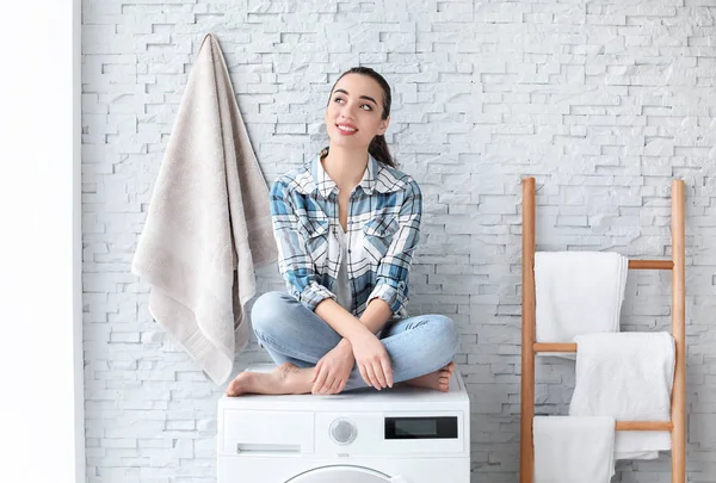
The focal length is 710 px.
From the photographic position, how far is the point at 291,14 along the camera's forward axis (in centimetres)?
174

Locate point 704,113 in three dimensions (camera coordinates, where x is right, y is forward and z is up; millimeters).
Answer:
(851, 1736, 314)

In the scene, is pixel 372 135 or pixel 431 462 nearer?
pixel 431 462

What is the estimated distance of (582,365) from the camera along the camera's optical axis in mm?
1653

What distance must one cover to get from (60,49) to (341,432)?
1.16m

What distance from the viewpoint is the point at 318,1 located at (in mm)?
1733

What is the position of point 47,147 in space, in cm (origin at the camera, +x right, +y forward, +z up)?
(-77, 174, 23)

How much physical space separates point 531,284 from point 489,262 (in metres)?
0.12

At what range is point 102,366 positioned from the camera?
5.79 ft

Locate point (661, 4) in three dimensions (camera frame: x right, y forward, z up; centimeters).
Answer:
(74, 173, 58)

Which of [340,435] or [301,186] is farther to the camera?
[301,186]

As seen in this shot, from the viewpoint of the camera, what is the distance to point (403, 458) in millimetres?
1284

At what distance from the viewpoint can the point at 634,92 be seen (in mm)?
1735

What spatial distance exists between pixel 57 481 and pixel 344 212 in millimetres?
985

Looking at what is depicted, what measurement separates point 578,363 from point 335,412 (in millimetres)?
674

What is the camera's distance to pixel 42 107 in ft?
5.72

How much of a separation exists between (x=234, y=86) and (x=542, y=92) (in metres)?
0.76

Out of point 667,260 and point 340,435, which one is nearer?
point 340,435

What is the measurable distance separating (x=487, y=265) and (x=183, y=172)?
0.78m

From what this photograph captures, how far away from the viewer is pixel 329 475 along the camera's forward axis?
4.19 ft

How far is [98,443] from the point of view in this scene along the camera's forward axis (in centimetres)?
177
